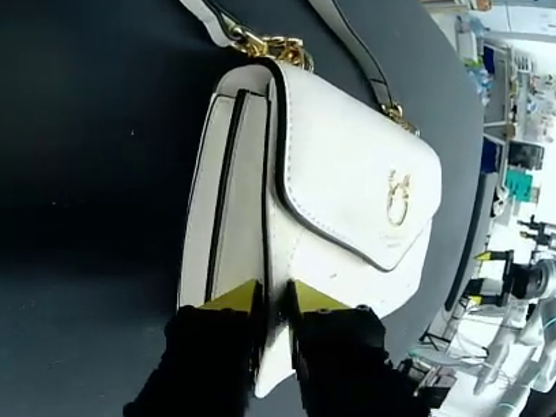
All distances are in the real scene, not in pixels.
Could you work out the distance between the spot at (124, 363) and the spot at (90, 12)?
Around 17.0 cm.
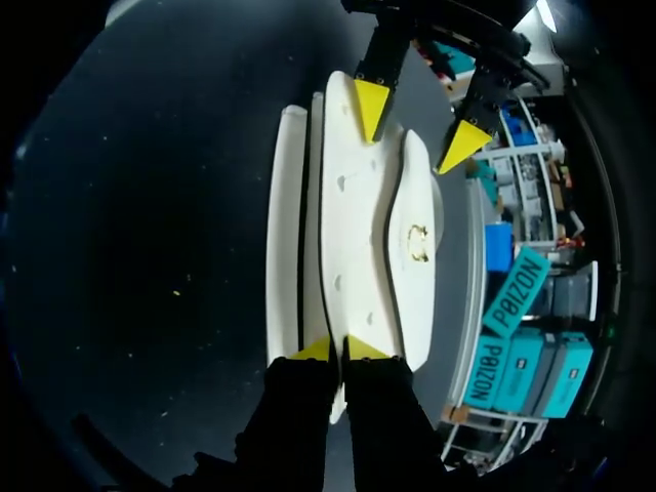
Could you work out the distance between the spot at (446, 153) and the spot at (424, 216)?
Around 6.0 cm.
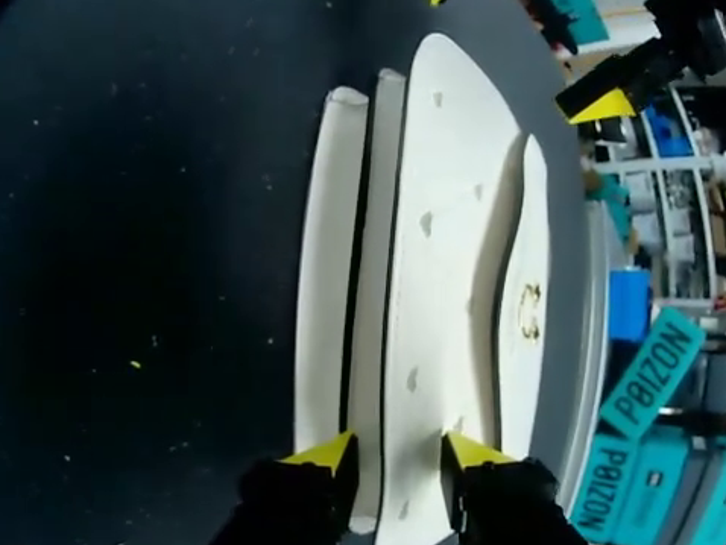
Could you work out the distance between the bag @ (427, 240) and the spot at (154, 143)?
Around 10.4 cm.
